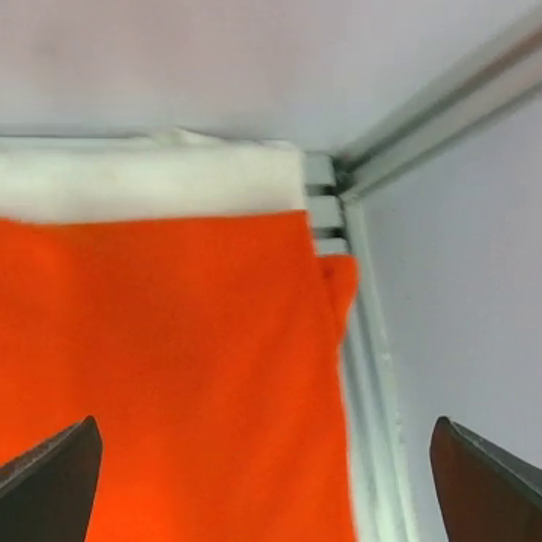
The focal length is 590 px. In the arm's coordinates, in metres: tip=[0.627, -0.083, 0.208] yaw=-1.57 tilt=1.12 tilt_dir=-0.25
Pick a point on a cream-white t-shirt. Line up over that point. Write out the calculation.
Cream-white t-shirt: pixel (63, 181)
Spot straight below the gripper: (129, 453)
Offset right in the picture ≈ -0.036 m
Offset up in the picture ≈ 0.136 m
Picture right, in the arm's axes = (cos(yaw), sin(yaw)) = (cos(-1.57), sin(-1.57)) = (0.001, -1.000)
Picture up, in the arm's axes = (-sin(yaw), cos(yaw)) = (1.000, 0.001)
Move = offset right × picture right + offset up × picture up = -0.036 × (0.001, -1.000) + 0.136 × (1.000, 0.001) = (0.136, 0.036) m
Target = tip + move = (0.627, -0.083) + (0.136, 0.036) = (0.763, -0.047) m
Distance to move = √(0.136² + 0.036²) = 0.141 m
Lined up before the move (within 0.02 m)? 0.141 ≥ 0.02, so no
